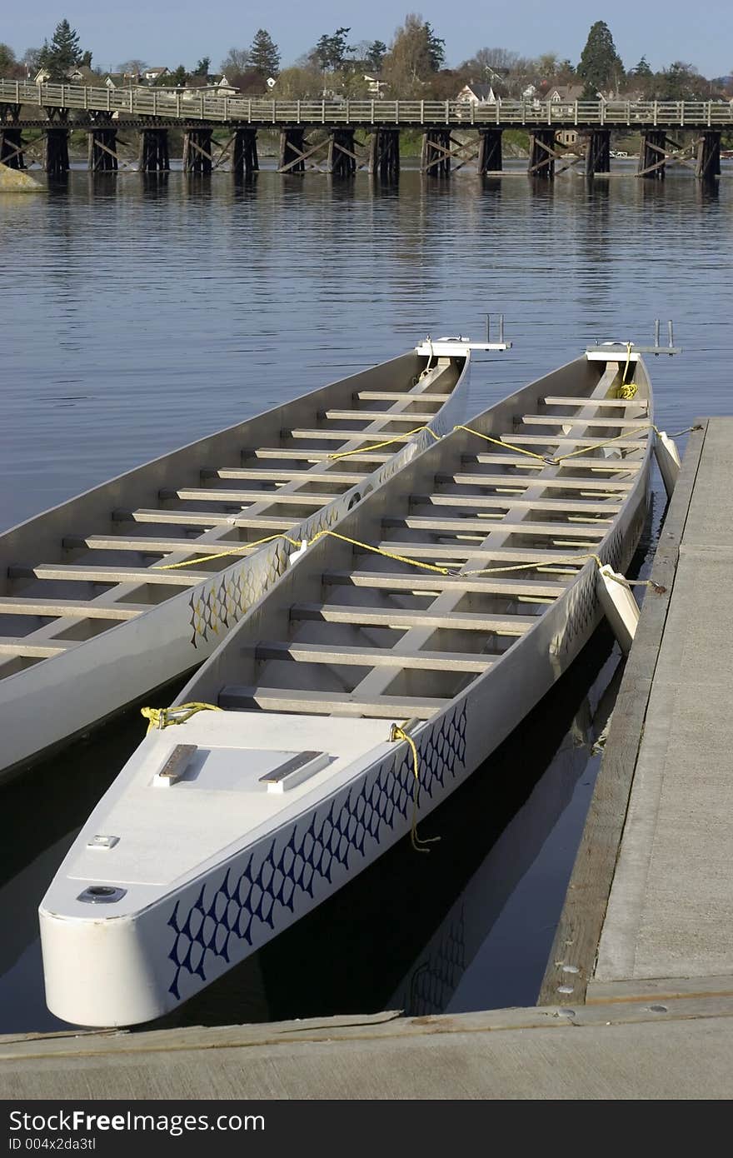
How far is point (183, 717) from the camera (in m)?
7.03
